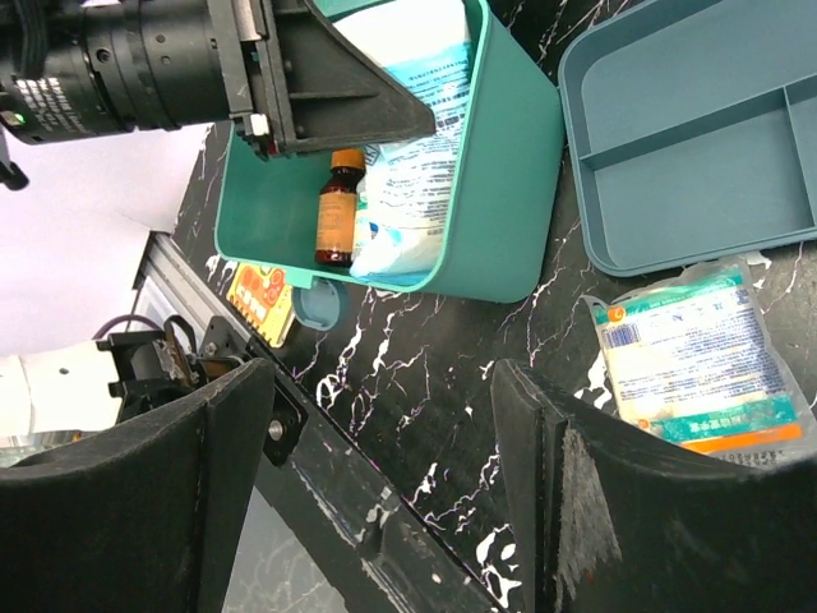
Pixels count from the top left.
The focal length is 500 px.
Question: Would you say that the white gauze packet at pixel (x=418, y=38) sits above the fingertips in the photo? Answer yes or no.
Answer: Yes

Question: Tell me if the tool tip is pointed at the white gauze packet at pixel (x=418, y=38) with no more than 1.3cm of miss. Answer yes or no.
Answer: No

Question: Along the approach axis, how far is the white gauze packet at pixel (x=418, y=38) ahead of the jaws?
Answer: 18.1cm

